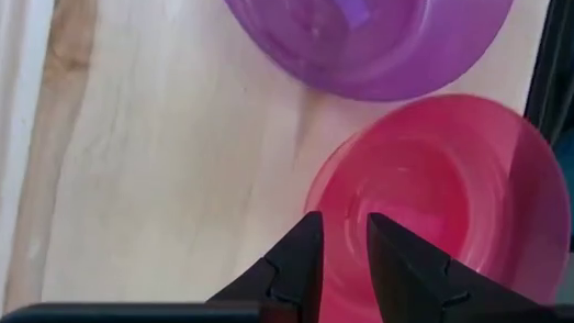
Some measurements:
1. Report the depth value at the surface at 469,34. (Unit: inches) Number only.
5.8
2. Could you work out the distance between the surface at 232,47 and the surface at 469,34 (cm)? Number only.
10.3
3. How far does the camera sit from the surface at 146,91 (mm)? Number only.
156
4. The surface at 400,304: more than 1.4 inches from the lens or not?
Yes.
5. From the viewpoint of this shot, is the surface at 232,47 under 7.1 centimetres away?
No.
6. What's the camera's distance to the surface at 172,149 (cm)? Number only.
16.1
